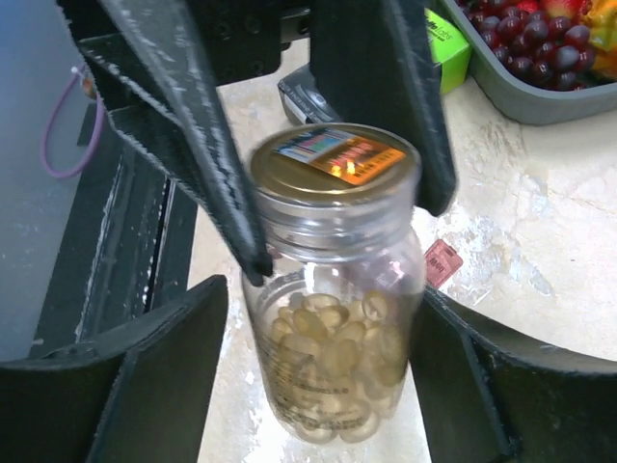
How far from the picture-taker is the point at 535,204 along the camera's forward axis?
0.357 m

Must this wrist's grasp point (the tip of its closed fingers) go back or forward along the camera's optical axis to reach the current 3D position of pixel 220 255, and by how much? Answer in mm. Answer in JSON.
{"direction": "forward", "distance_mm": 237}

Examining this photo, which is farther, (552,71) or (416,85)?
(552,71)

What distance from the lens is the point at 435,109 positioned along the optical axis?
0.284ft

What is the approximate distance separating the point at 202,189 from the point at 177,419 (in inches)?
2.31

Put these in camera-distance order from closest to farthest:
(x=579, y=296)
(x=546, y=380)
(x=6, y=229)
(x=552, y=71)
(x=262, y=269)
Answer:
(x=546, y=380) < (x=262, y=269) < (x=579, y=296) < (x=552, y=71) < (x=6, y=229)

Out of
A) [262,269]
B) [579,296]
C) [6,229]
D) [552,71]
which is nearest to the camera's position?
[262,269]

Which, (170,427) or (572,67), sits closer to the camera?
(170,427)

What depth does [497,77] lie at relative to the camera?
0.348m

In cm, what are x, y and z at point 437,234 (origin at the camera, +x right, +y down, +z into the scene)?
(11.5, -0.2, 36.1)

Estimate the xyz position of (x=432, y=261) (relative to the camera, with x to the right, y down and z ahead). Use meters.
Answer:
(0.096, 0.020, 0.314)

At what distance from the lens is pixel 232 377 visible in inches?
13.31

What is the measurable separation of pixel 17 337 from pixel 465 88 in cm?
53.9

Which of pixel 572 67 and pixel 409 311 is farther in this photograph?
pixel 572 67

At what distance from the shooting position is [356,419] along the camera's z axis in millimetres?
104

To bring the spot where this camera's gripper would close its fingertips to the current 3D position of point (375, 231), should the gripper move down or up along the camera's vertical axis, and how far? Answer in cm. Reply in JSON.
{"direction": "up", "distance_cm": 1.9}

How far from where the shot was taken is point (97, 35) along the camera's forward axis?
10.0 cm

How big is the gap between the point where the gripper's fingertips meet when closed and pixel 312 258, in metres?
0.069

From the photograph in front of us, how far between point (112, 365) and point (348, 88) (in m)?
0.091

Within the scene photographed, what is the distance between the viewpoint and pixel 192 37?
71 mm

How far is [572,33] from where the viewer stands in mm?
338

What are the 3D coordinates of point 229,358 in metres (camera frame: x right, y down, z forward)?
(-0.079, 0.110, 0.345)

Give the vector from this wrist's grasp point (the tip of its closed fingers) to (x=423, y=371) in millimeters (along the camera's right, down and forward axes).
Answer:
(35, 24, -33)

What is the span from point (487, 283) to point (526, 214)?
0.261 ft

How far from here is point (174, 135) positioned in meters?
0.106

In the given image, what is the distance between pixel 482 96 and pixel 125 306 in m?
0.435

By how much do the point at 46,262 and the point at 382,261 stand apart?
17.49 inches
